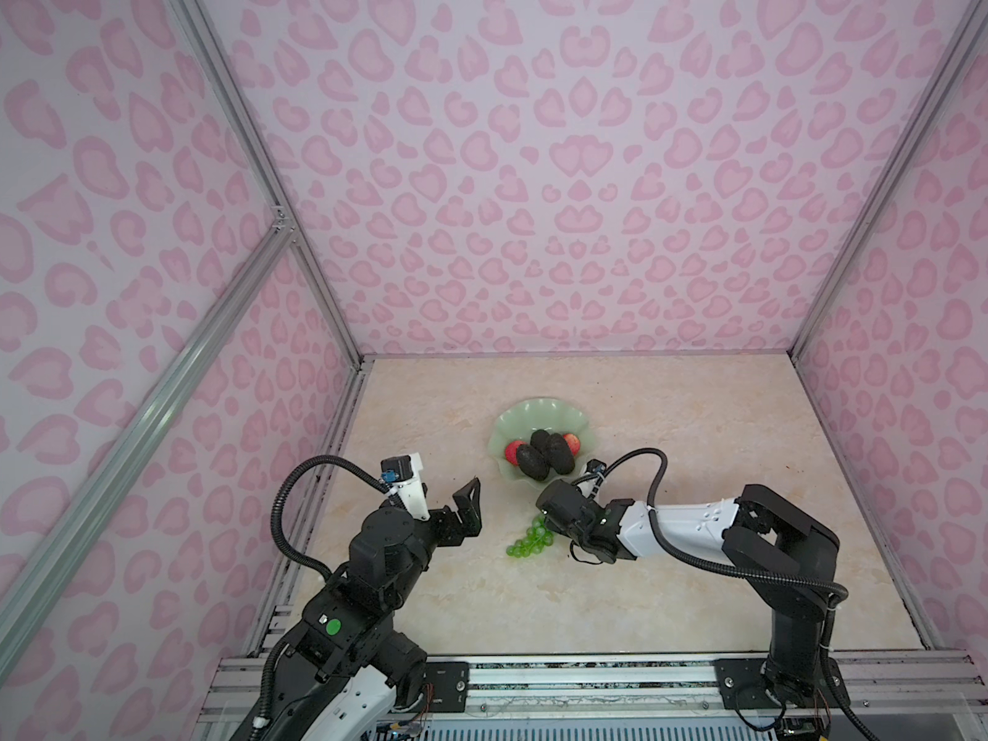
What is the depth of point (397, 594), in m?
0.545
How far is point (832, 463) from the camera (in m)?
1.032
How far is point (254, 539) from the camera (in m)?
0.880
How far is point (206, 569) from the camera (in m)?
0.756
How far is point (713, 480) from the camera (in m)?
0.997
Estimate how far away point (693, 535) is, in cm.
54.7
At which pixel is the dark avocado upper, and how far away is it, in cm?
(532, 464), 94.2 cm
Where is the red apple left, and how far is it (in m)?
(511, 449), 0.989 m
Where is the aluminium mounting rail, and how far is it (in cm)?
(658, 683), 75.9 cm
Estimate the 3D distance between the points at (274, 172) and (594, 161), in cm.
61.3
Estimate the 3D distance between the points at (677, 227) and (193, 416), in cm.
96.4
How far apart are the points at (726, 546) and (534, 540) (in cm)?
47.0
